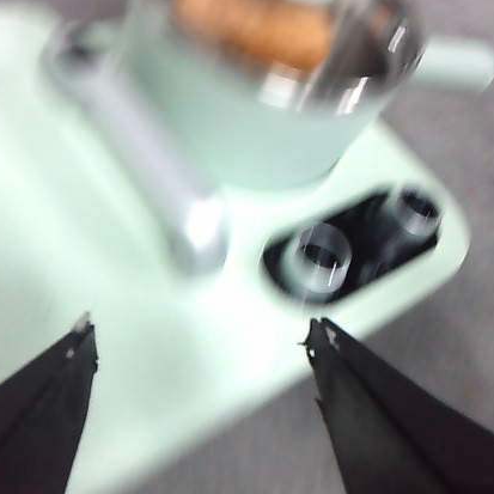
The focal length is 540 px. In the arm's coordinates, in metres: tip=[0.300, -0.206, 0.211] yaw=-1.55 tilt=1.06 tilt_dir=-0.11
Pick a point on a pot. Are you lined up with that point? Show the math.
Pot: pixel (256, 113)
Going straight down, the gripper lands at: (144, 461)
Gap right in the picture ≈ 0.036 m
Gap up in the picture ≈ 0.144 m
Picture right, in the arm's axes = (cos(yaw), sin(yaw)) = (cos(-1.55), sin(-1.55)) = (0.021, -1.000)
Picture up, in the arm's axes = (-sin(yaw), cos(yaw)) = (1.000, 0.021)
Move = gap right × picture right + gap up × picture up = 0.036 × (0.021, -1.000) + 0.144 × (1.000, 0.021) = (0.145, -0.033) m
Target = tip + move = (0.300, -0.206) + (0.145, -0.033) = (0.445, -0.239) m
Length of the move = √(0.145² + (-0.033)²) = 0.149 m
Lined up (within 0.02 m)? 0.149 ≥ 0.02, so no
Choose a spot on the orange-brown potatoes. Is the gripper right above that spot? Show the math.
Orange-brown potatoes: pixel (251, 22)
Going straight down, the gripper lands at: (144, 461)
Gap right in the picture ≈ 0.033 m
Gap up in the picture ≈ 0.198 m
Picture right, in the arm's axes = (cos(yaw), sin(yaw)) = (cos(-1.55), sin(-1.55)) = (0.021, -1.000)
Picture up, in the arm's axes = (-sin(yaw), cos(yaw)) = (1.000, 0.021)
Move = gap right × picture right + gap up × picture up = 0.033 × (0.021, -1.000) + 0.198 × (1.000, 0.021) = (0.199, -0.029) m
Target = tip + move = (0.300, -0.206) + (0.199, -0.029) = (0.499, -0.235) m
Length of the move = √(0.199² + (-0.029)²) = 0.201 m
Lined up (within 0.02 m)? 0.201 ≥ 0.02, so no
